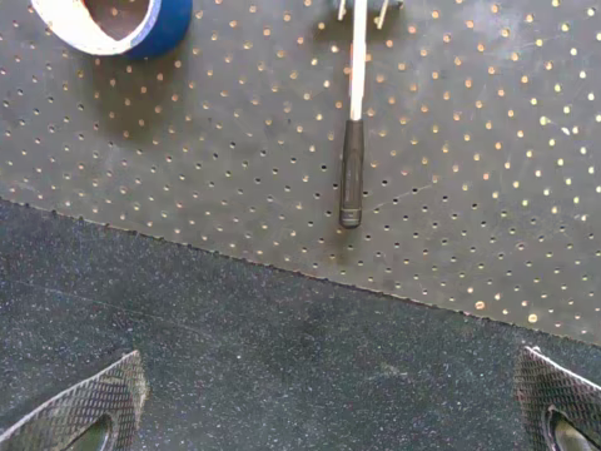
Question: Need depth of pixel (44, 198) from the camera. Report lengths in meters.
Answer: Estimated at 0.395 meters.

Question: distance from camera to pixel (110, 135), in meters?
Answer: Approximately 0.360 meters.

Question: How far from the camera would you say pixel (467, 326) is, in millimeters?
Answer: 359 millimeters or so.

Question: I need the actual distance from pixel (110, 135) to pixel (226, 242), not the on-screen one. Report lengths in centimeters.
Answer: My estimate is 13.2 centimeters.

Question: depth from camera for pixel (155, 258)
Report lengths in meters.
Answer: Roughly 0.367 meters from the viewpoint.

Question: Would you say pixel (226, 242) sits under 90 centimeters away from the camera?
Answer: yes

